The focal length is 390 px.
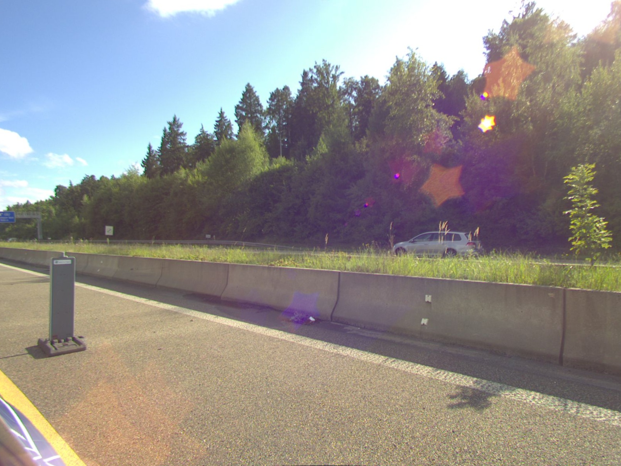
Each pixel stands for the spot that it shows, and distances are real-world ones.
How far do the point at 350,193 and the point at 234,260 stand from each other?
25443 millimetres

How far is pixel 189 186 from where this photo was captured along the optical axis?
2108 inches

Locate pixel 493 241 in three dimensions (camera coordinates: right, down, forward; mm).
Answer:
(7953, 360, 16498)

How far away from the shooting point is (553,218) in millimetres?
21822

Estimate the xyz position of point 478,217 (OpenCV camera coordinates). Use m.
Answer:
(11.66, -1.03, 26.32)

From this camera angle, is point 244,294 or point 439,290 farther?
point 244,294

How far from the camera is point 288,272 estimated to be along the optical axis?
7795mm

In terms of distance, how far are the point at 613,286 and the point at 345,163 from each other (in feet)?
108

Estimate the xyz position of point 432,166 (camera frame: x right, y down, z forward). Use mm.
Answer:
(10030, -5338, 31403)

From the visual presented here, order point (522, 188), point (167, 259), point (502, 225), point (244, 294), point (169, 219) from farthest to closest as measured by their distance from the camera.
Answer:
point (169, 219)
point (522, 188)
point (502, 225)
point (167, 259)
point (244, 294)

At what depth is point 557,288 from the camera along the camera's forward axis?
4.43m

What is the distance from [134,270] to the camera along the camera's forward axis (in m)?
13.1

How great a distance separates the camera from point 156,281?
11760 mm

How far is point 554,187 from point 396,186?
11.4 m

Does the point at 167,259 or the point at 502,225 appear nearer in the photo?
the point at 167,259

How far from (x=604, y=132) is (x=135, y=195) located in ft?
215

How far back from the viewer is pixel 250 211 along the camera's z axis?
48.3 metres

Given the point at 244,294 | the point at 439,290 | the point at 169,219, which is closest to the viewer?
the point at 439,290

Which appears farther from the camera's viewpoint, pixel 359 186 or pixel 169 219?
pixel 169 219

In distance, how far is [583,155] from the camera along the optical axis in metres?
22.3

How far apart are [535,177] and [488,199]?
127 inches

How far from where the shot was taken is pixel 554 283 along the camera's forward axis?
4674 mm

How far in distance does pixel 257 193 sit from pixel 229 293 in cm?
3672
